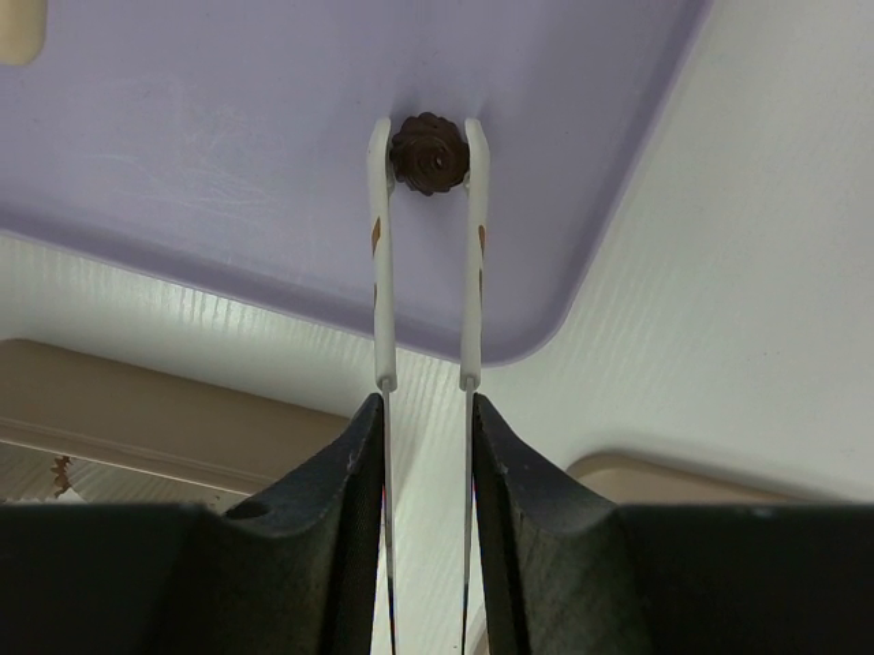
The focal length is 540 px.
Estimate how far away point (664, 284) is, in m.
0.231
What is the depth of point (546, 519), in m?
0.068
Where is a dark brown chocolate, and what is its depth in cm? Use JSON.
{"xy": [430, 153], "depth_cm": 18.4}
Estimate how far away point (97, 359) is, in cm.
23.5
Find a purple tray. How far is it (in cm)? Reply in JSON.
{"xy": [206, 137], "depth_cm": 19.9}
